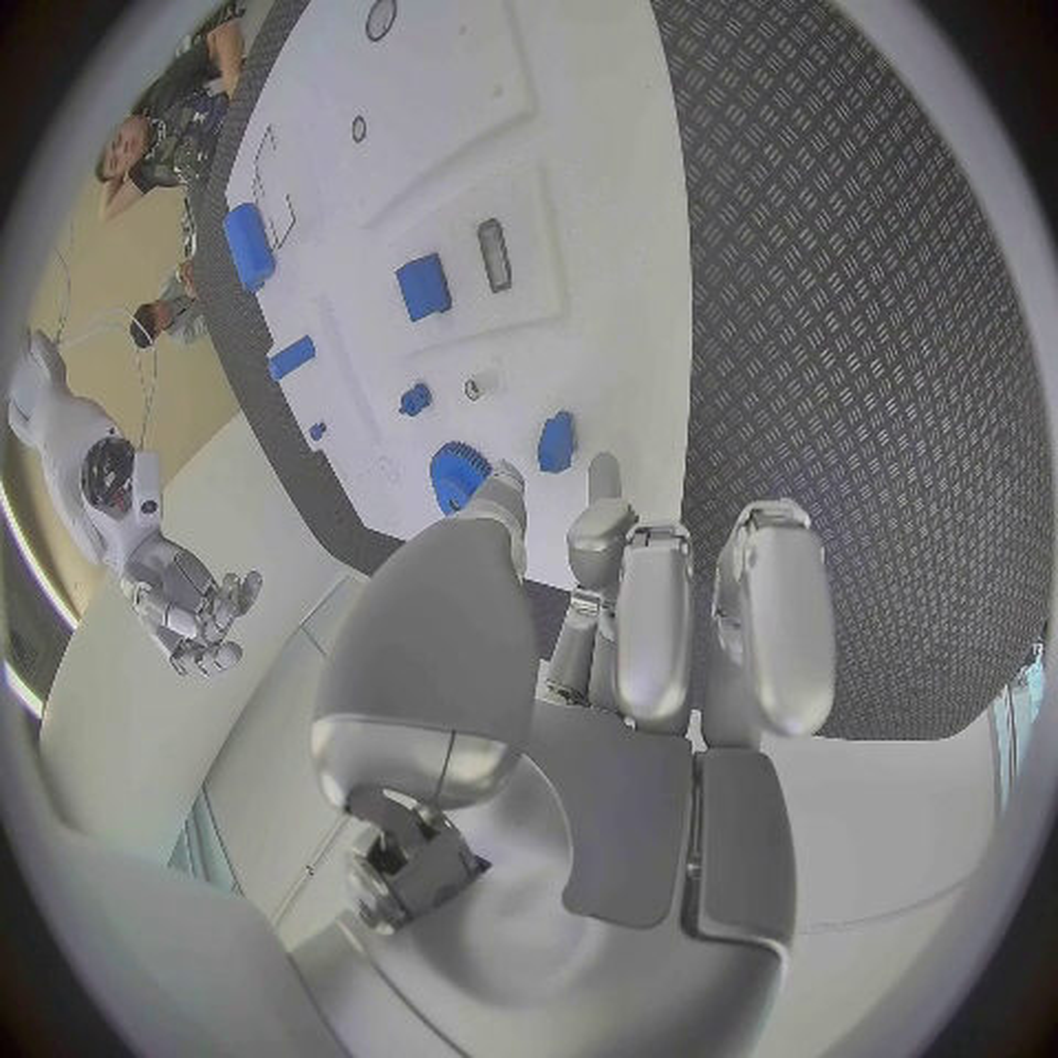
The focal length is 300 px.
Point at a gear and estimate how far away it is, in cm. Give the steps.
Position in the image: (457, 472)
Endpoints: (437, 495), (474, 449)
Apparent size = √((474 - 437)² + (495 - 449)²) = 59 px
Actual size ≈ 4.0 cm
Distance from the camera = focal length × actual size / apparent size = 300 × 4.0 / 59 = 20.3 cm
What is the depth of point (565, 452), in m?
0.145
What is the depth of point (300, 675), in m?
1.034
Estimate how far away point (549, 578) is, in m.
0.232
